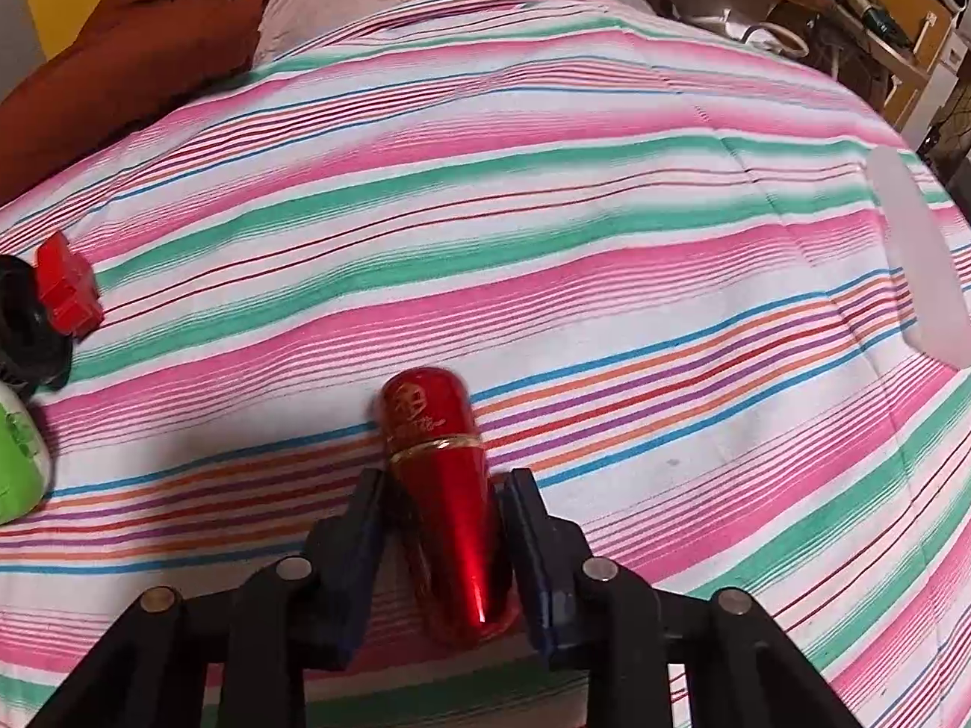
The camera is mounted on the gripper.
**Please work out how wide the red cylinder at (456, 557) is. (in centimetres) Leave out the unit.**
2.2

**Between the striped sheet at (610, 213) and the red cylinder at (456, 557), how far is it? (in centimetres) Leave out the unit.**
14.2

